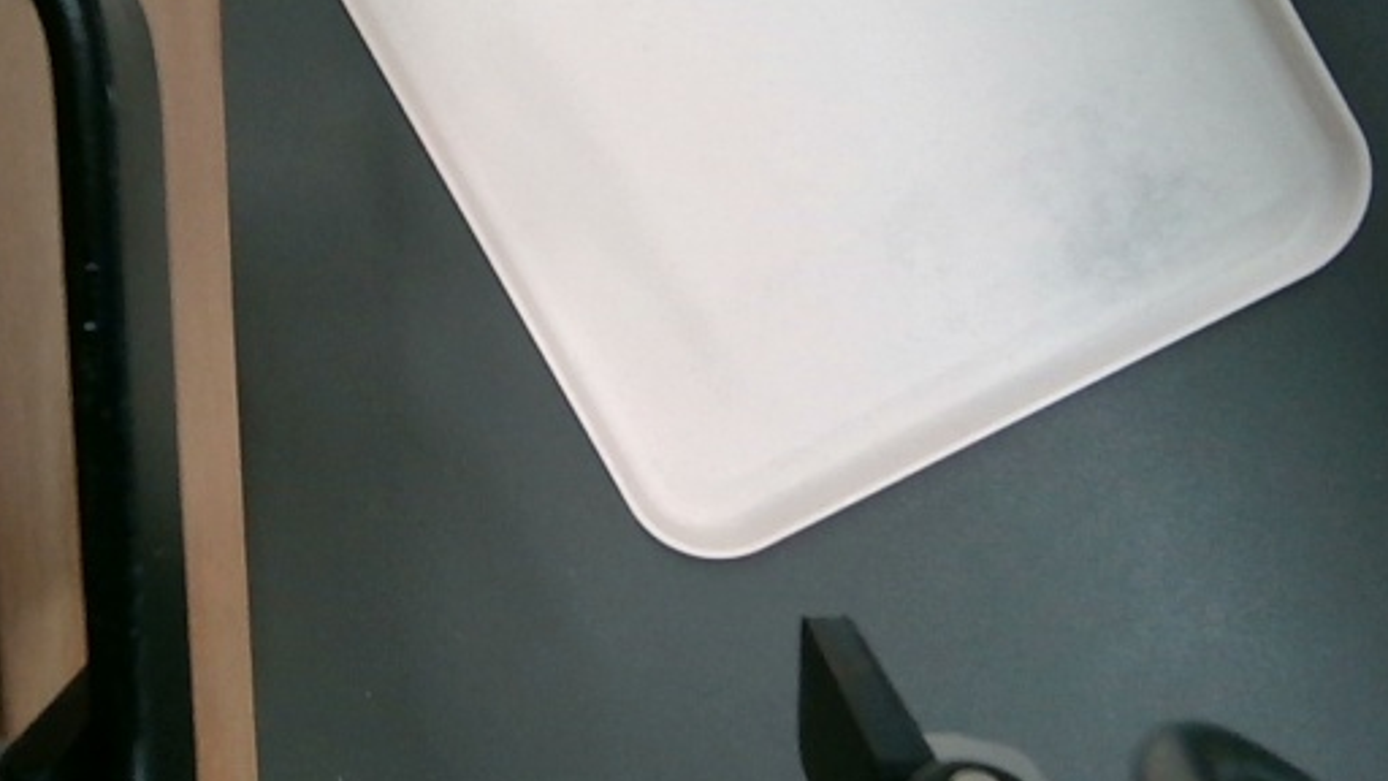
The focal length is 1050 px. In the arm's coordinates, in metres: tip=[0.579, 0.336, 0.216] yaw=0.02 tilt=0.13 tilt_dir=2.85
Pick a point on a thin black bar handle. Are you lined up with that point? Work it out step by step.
Thin black bar handle: pixel (112, 305)
Going straight down, the gripper lands at: (601, 367)
Error right in the image ≈ -0.032 m
Error up in the image ≈ 0.055 m
Image right, in the arm's axes = (cos(yaw), sin(yaw)) = (cos(0.02), sin(0.02)) = (1.000, 0.020)
Image up, in the arm's axes = (-sin(yaw), cos(yaw)) = (-0.020, 1.000)
Move = error right × image right + error up × image up = -0.032 × (1.000, 0.020) + 0.055 × (-0.020, 1.000) = (-0.033, 0.054) m
New position = tip + move = (0.579, 0.336) + (-0.033, 0.054) = (0.546, 0.390) m
Length of the move = √((-0.033)² + 0.054²) = 0.063 m
Lined up (within 0.02 m)? 0.063 ≥ 0.02, so no
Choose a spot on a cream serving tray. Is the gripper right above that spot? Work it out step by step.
Cream serving tray: pixel (752, 36)
Going straight down, the gripper lands at: (601, 367)
Error right in the image ≈ 0.054 m
Error up in the image ≈ 0.116 m
Image right, in the arm's axes = (cos(yaw), sin(yaw)) = (cos(0.02), sin(0.02)) = (1.000, 0.020)
Image up, in the arm's axes = (-sin(yaw), cos(yaw)) = (-0.020, 1.000)
Move = error right × image right + error up × image up = 0.054 × (1.000, 0.020) + 0.116 × (-0.020, 1.000) = (0.052, 0.117) m
New position = tip + move = (0.579, 0.336) + (0.052, 0.117) = (0.631, 0.453) m
Length of the move = √(0.052² + 0.117²) = 0.128 m
Lined up (within 0.02 m)? 0.128 ≥ 0.02, so no
